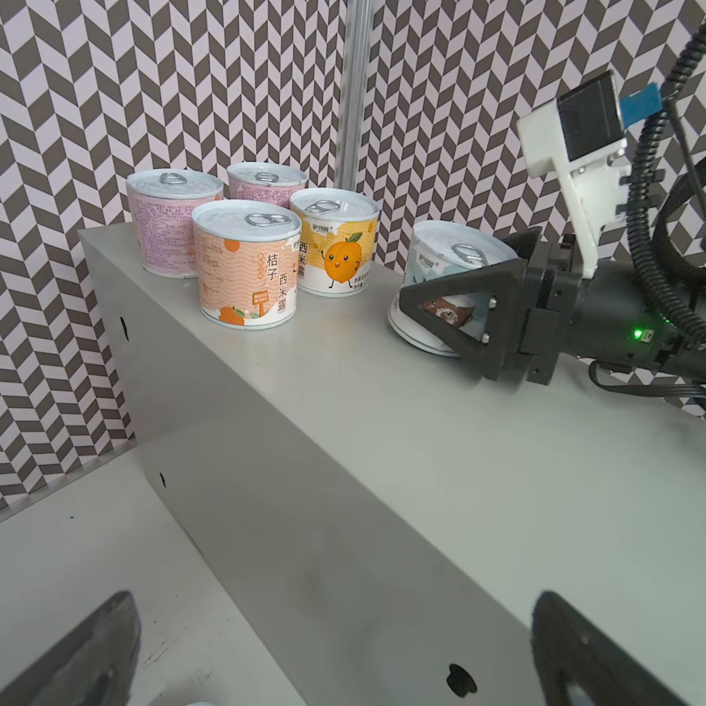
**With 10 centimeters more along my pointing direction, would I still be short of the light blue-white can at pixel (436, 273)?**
yes

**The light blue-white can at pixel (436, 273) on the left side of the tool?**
no

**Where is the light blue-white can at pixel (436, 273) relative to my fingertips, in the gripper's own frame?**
right 7.3 centimeters; up 3.4 centimeters; forward 19.5 centimeters

